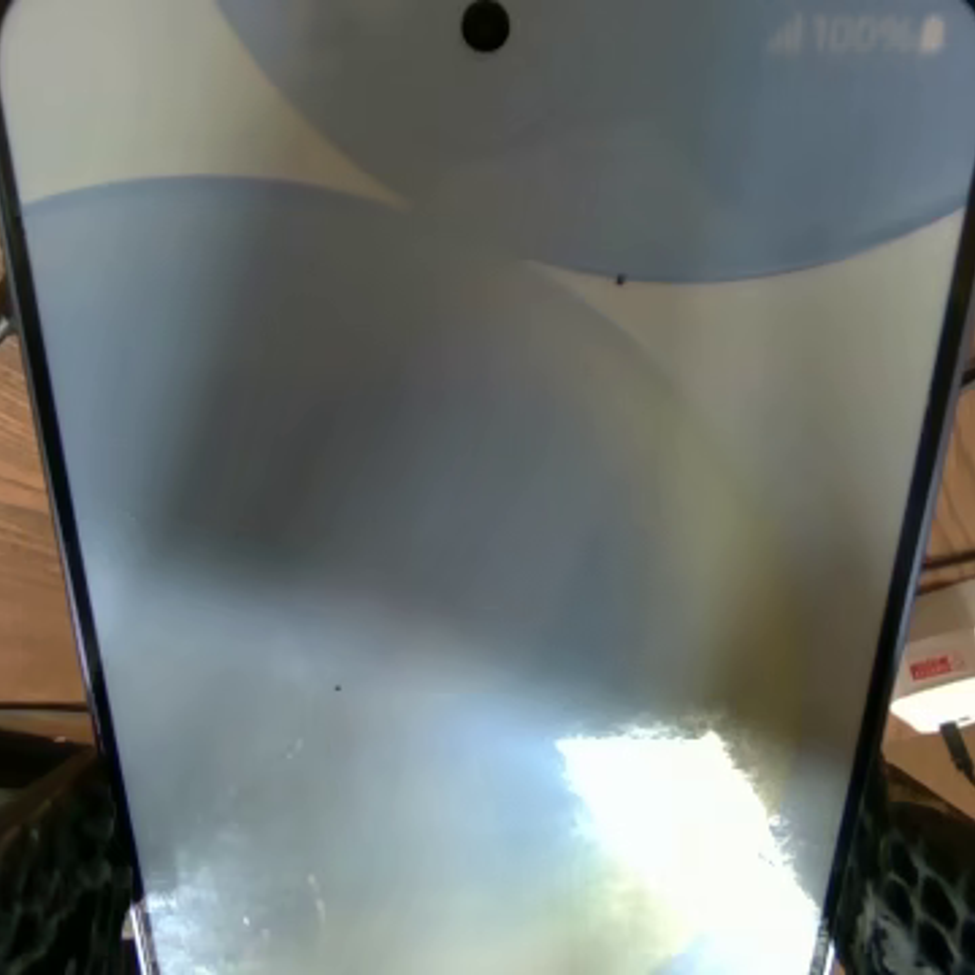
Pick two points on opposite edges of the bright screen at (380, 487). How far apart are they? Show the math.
Actual size ≈ 7.3 cm
Edges: (58, 487), (935, 487)
Apparent size = 935 − 58 = 877 px
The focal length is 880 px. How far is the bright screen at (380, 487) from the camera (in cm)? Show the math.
Depth = focal length × actual size ÷ apparent size = 880 × 7.3 ÷ 877 = 7.3 cm
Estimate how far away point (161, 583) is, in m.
0.08
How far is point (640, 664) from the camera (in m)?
0.08
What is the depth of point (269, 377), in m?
0.07
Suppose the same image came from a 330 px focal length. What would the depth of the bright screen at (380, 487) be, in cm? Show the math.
Depth = focal length × actual size ÷ apparent size = 330 × 7.3 ÷ 877 = 2.7 cm
